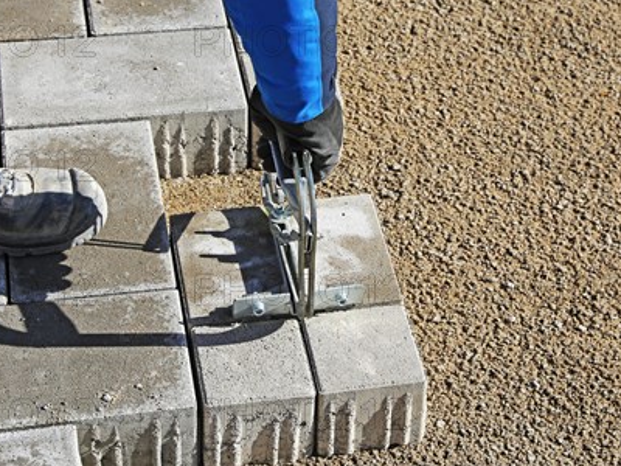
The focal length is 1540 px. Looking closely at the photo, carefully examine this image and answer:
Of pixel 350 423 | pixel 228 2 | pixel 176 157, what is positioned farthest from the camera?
pixel 176 157

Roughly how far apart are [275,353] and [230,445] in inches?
9.4

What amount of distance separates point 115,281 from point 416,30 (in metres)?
1.57

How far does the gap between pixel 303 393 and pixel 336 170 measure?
0.99 m

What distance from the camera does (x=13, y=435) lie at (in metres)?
3.47

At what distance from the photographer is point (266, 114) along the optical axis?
334 centimetres

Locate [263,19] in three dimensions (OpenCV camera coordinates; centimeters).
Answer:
(-9, -41, 296)

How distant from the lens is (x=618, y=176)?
4.43 meters

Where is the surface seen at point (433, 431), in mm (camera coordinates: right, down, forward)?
(301, 483, 3764)

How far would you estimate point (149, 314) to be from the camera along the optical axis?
3723mm

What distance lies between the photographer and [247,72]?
440 centimetres

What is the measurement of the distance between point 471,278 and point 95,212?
3.32ft

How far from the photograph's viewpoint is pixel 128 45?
446 centimetres

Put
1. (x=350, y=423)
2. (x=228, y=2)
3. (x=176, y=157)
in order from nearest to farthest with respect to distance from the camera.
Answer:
1. (x=228, y=2)
2. (x=350, y=423)
3. (x=176, y=157)

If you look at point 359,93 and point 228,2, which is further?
point 359,93

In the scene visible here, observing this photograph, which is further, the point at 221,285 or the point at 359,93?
the point at 359,93

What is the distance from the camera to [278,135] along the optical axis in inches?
132

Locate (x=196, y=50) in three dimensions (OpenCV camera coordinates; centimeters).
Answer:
(-33, -53, 445)

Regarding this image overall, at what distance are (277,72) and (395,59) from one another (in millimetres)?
1755

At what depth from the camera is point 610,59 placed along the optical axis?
483cm

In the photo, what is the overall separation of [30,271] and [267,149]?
2.28 ft

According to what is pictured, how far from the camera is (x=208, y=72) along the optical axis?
438 centimetres

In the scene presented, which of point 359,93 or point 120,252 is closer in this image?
point 120,252
